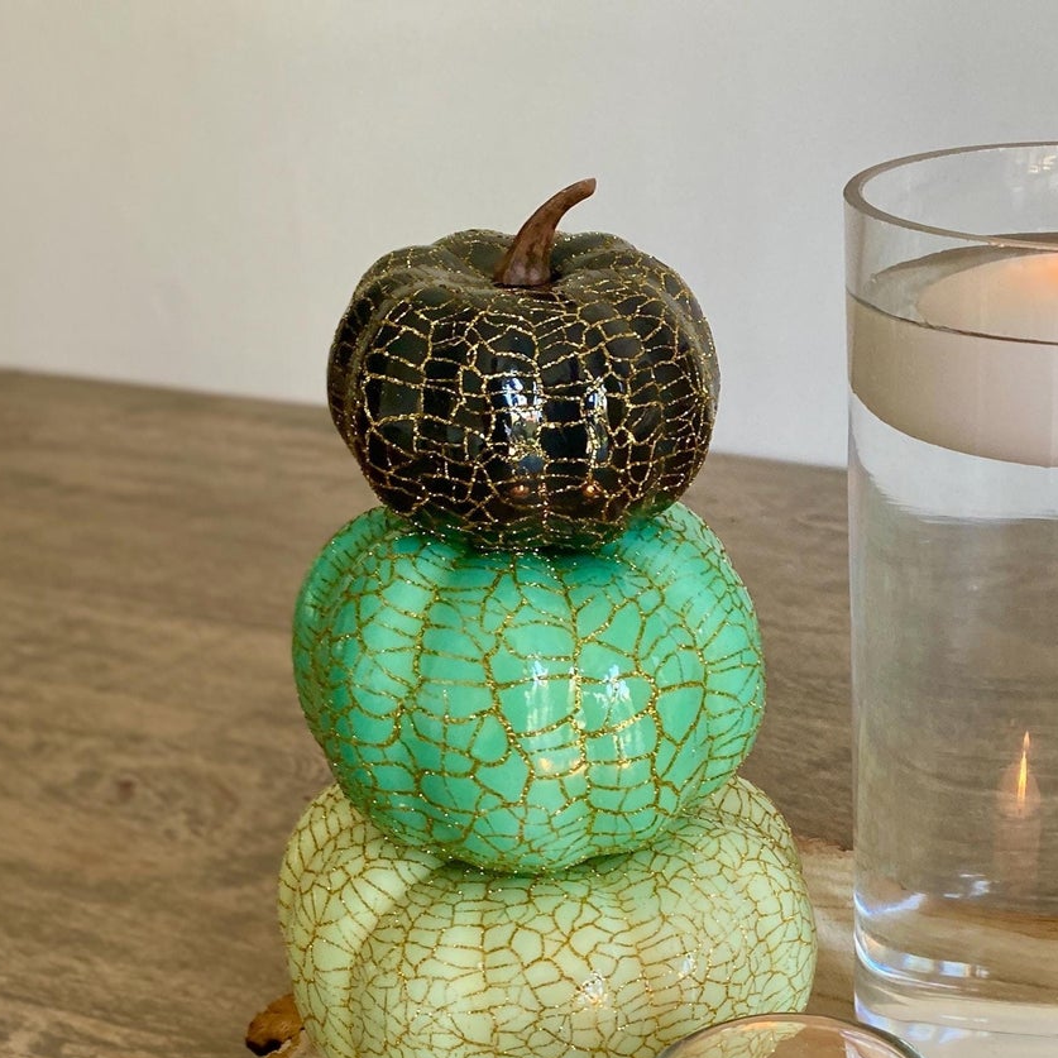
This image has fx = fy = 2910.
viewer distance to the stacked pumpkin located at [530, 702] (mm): 541
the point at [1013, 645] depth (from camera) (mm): 565
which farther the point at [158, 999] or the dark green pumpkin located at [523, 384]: point at [158, 999]
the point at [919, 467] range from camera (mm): 554
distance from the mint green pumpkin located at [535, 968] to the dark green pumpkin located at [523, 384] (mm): 113
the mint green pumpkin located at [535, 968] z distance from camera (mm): 560
